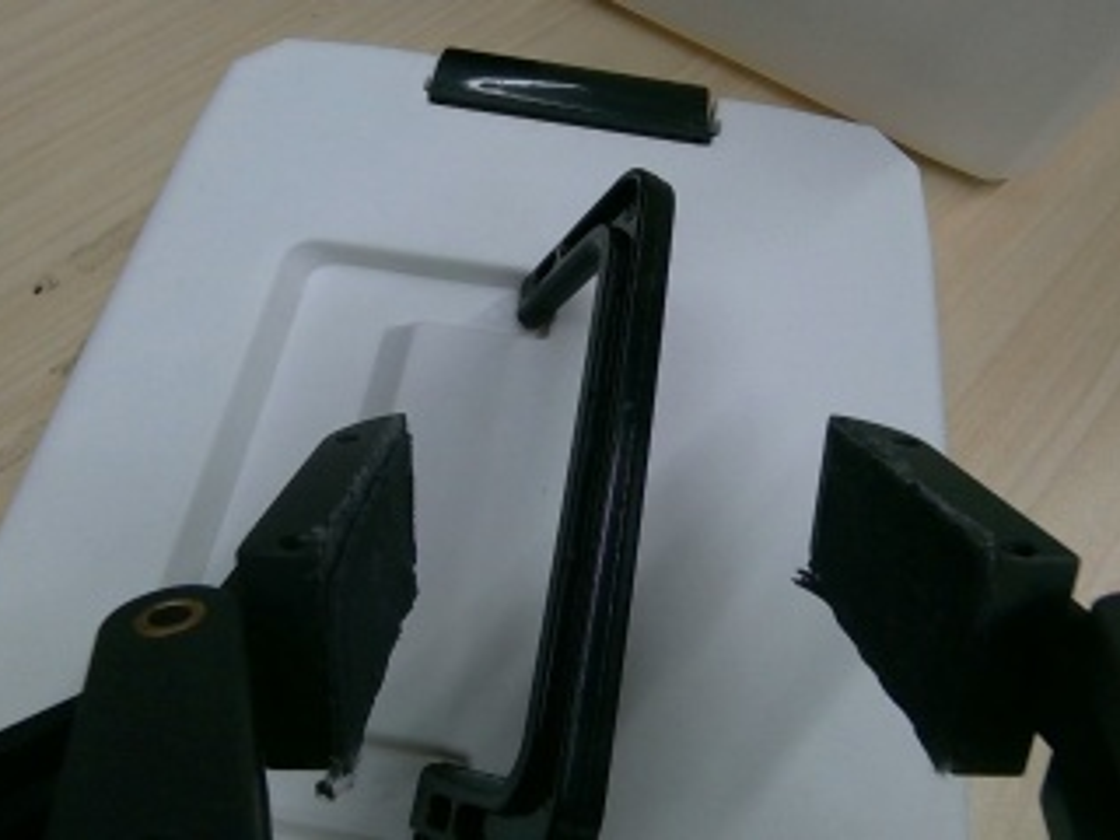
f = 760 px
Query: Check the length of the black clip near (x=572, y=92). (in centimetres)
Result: 6.9 centimetres
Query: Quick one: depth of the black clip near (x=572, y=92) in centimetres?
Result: 18.2 centimetres
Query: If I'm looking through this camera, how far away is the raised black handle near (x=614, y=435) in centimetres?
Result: 10.2 centimetres
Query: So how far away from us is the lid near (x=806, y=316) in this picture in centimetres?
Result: 16.6 centimetres
